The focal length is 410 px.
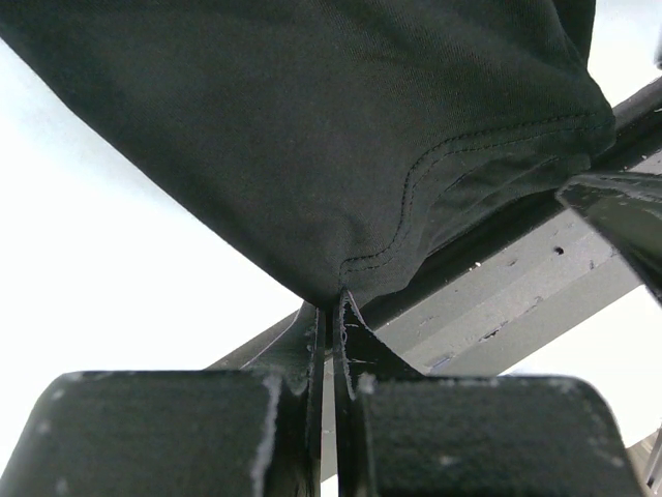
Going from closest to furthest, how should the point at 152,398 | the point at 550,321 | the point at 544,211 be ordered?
the point at 152,398 → the point at 544,211 → the point at 550,321

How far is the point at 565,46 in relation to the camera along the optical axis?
118 mm

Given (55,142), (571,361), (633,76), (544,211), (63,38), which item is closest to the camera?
(63,38)

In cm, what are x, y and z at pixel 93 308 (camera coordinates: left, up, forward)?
(8.8, -2.0, 14.7)

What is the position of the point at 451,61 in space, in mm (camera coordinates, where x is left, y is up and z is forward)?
(-36, 58, 123)

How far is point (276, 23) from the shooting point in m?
0.102

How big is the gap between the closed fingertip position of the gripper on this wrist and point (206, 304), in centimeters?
5.2

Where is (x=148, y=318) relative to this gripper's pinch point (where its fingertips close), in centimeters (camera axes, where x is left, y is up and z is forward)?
(7.1, -0.8, 0.8)

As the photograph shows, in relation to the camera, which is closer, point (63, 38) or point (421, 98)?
point (63, 38)

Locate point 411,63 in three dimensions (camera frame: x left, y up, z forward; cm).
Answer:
(-2.3, 5.7, 12.2)

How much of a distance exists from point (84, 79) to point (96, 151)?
0.091 ft

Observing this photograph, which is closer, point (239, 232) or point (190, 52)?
point (190, 52)

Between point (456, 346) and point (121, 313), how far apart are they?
0.182 m

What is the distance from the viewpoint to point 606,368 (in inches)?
14.17

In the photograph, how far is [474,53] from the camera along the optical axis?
0.122m

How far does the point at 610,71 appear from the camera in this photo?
0.169m

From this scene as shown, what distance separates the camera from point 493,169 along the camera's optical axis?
15.9 cm

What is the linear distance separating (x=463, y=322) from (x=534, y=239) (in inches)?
2.33

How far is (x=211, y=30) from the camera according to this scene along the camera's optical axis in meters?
0.097

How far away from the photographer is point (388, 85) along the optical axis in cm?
12.5

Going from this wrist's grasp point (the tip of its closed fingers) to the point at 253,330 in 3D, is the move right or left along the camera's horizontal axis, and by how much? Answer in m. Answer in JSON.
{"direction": "left", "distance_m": 0.034}

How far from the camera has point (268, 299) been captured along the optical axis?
0.174m

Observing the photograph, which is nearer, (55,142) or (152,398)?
(152,398)

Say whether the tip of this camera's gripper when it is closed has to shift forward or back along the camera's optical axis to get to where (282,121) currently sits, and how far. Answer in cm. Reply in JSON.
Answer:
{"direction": "back", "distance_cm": 3.3}

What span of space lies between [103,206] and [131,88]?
0.045 m

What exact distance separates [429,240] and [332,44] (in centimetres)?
8.9
